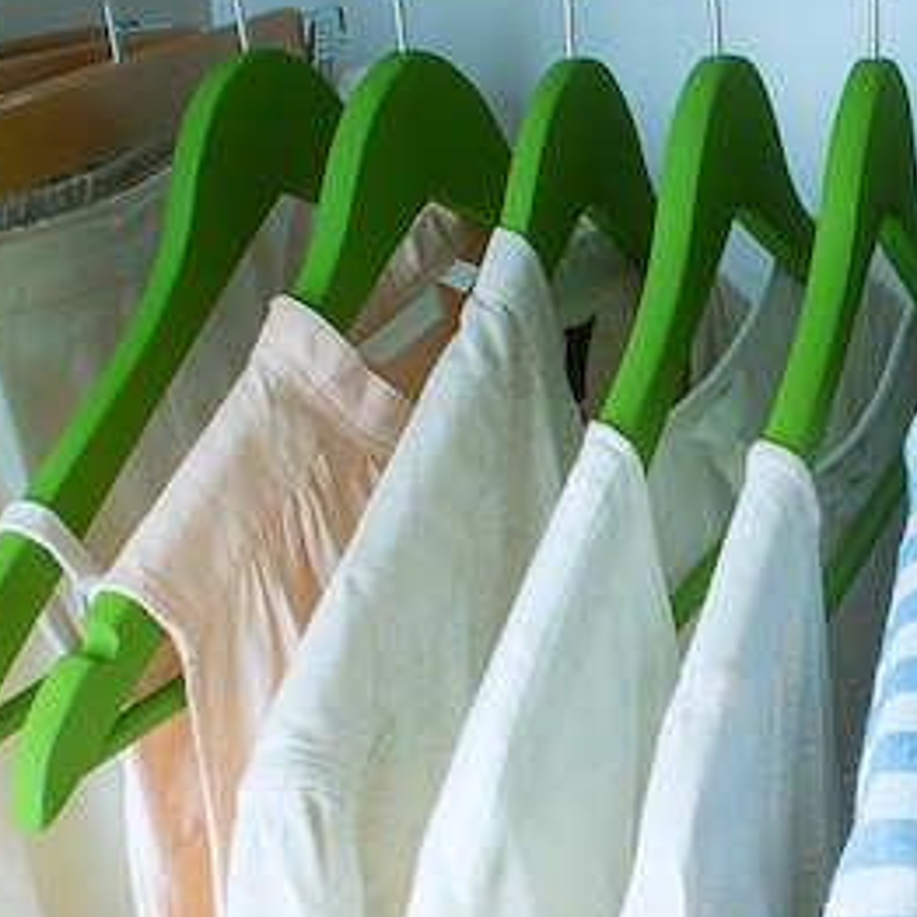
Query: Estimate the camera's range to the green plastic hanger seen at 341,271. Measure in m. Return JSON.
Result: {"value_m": 0.632}
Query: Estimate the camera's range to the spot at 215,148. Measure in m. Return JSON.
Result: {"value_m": 0.642}
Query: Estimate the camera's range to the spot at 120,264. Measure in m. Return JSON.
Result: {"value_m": 0.698}
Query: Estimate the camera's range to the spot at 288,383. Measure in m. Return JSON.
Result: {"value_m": 0.618}
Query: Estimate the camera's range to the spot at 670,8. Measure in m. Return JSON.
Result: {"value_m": 0.845}
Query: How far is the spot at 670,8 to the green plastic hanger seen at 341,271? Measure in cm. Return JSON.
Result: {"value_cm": 25.4}
